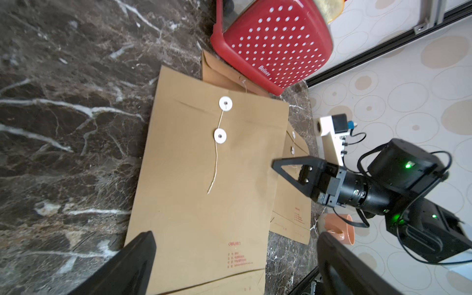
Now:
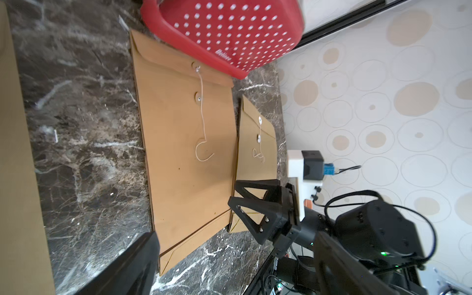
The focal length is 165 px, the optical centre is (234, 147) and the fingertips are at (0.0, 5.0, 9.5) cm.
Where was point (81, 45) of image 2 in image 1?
[175, 54]
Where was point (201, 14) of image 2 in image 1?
[252, 36]
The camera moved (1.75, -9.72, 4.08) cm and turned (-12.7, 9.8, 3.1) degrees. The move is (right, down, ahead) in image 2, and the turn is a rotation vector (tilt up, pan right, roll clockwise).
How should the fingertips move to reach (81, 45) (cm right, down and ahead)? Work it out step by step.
In image 1: (175, 54)
Lens distortion: small, but non-square pixels can throw off triangulation
Depth by eye ≈ 19.3 cm
Right of the camera ≈ -17.9 cm
Down from the camera ≈ -11.2 cm
From the fingertips = (right, down, depth) − fingertips = (-17.9, -11.2, 19.3) − (0.0, 5.0, 9.5) = (-17.9, -16.2, 9.8) cm
Between the fingers? no
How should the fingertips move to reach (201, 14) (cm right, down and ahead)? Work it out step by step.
In image 1: (252, 36)
Lens distortion: small, but non-square pixels can throw off triangulation
Depth by eye ≈ 23.3 cm
Right of the camera ≈ -4.6 cm
Down from the camera ≈ -17.7 cm
From the fingertips = (right, down, depth) − fingertips = (-4.6, -17.7, 23.3) − (0.0, 5.0, 9.5) = (-4.6, -22.7, 13.8) cm
Between the fingers? no
